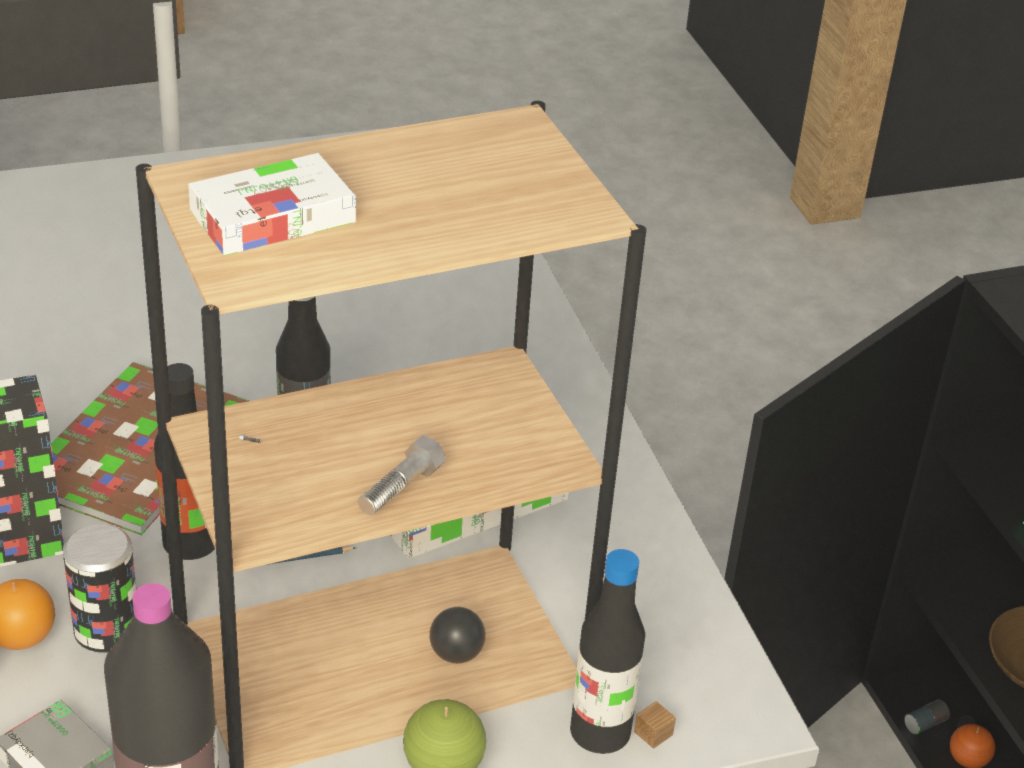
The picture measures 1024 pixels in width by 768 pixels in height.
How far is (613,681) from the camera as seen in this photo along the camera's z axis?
1.698m

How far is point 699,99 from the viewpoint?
4223 millimetres

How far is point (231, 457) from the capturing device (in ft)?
5.412

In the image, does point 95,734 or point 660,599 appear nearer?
point 95,734

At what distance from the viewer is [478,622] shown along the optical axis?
181.5 cm

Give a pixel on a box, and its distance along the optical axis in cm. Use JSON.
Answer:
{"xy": [271, 203], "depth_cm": 143.7}

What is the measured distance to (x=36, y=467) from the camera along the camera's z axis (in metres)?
1.849

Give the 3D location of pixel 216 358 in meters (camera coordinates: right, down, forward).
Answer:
(-0.225, -0.019, 1.390)

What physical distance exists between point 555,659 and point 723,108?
256.0cm

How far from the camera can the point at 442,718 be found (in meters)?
1.692

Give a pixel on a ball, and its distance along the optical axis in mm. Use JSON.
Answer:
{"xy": [457, 635], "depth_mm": 1799}

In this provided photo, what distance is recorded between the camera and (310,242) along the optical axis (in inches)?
56.89

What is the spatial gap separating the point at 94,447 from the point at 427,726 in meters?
0.584

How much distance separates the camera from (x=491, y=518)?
6.532ft

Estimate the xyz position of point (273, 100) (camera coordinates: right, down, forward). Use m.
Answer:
(-0.538, -0.639, 4.111)

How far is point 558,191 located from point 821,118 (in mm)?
2295

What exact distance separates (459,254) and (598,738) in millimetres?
552

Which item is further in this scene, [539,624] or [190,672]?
[539,624]

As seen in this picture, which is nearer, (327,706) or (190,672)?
(190,672)
